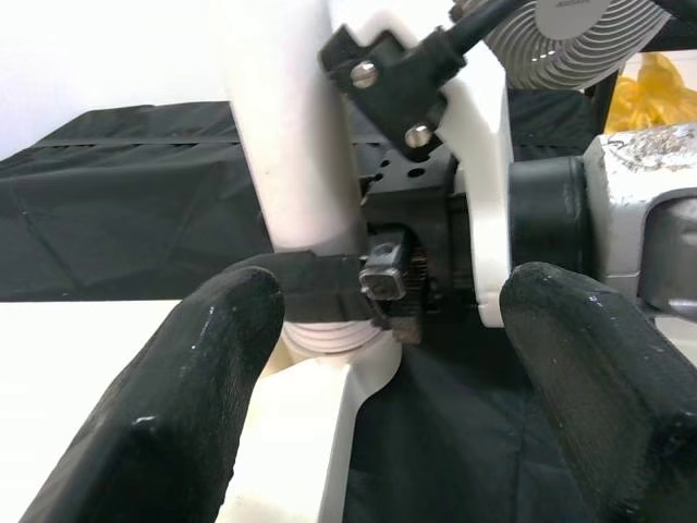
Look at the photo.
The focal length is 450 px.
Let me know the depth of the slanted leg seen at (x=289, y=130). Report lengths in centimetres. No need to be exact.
14cm
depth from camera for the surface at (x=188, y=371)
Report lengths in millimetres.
61mm
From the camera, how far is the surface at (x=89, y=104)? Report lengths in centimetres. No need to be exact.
51cm
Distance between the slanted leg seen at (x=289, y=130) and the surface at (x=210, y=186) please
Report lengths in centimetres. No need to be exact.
20cm
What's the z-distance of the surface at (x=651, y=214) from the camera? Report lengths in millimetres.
106mm
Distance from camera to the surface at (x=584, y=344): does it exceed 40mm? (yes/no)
Yes
